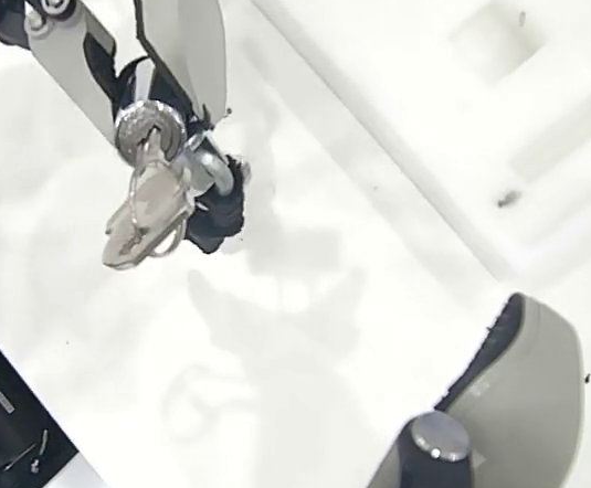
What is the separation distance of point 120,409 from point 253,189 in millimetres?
221

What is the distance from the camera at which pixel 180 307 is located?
440mm

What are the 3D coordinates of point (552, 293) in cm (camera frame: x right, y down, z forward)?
(19.4, 3.8, 44.7)

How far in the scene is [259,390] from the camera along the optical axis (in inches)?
17.27

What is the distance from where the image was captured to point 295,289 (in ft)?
1.45

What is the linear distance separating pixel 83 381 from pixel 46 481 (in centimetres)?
35.5

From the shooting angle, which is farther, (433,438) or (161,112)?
(161,112)

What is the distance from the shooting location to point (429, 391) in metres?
0.44

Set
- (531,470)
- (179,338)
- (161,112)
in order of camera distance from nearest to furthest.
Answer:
1. (531,470)
2. (161,112)
3. (179,338)

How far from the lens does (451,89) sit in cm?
42.1

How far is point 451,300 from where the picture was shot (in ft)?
1.46

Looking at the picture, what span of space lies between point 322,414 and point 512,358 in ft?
1.20

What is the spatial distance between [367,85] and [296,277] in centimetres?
15.5

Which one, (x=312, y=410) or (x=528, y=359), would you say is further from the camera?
(x=312, y=410)

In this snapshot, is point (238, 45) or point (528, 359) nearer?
point (528, 359)

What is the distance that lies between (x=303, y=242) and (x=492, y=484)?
1.198 feet

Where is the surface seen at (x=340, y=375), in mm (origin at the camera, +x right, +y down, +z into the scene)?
(36, 107, 441)

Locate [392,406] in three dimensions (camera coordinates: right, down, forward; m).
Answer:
(0.077, 0.131, 0.440)

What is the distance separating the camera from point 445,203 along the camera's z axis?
42.5 cm

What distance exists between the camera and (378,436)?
43.9 cm

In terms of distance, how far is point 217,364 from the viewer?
0.44m

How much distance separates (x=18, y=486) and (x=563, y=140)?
2.689ft

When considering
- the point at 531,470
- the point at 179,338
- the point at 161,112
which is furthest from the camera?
the point at 179,338
